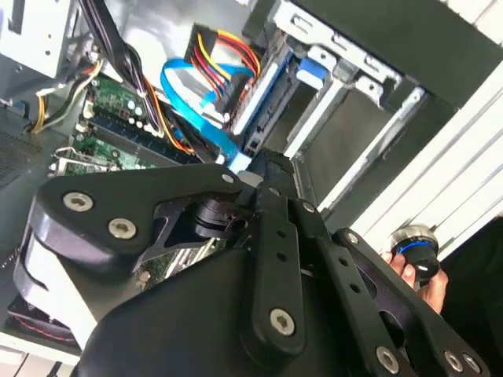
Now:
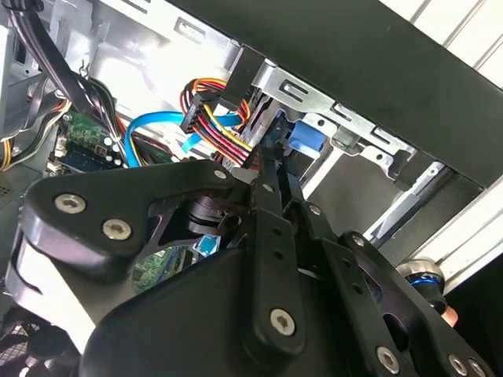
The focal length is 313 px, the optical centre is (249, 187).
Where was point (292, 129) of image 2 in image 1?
[300, 64]
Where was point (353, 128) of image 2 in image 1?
[349, 58]
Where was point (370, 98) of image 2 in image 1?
[362, 28]
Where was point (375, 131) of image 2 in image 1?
[367, 59]
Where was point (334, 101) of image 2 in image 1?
[333, 32]
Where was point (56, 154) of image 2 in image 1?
[85, 115]
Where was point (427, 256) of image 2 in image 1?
[422, 222]
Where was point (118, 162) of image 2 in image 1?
[139, 125]
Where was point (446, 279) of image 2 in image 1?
[440, 246]
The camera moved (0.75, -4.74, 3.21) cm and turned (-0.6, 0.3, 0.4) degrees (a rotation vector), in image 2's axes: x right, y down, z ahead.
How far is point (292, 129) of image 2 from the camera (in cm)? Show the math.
Same point in image 1: (300, 64)
Lens distortion: small
With the camera's turn undone = (300, 64) rotated by (0.6, -0.3, -0.4) degrees = (298, 60)
Parallax in y = 60 - 129 = -69 px
Pixels from centre = 60 - 187 = -127 px
Depth = (focal length · move down - pixels from centre · move ahead) / parallax = (313 · (-4.74) - (-127) · 3.21) / (-69) = (-1483.62 - (-407.67)) / (-69) = -1075.95 / (-69) = 15.6 cm
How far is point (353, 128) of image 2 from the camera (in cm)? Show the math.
Same point in image 1: (349, 58)
Lens distortion: small
With the camera's turn undone = (349, 58) rotated by (0.6, -0.3, -0.4) degrees = (347, 54)
Parallax in y = 54 - 128 = -74 px
Pixels from centre = 54 - 187 = -133 px
Depth = (focal length · move down - pixels from centre · move ahead) / parallax = (313 · (-4.74) - (-133) · 3.21) / (-74) = (-1483.62 - (-426.93)) / (-74) = -1056.69 / (-74) = 14.3 cm
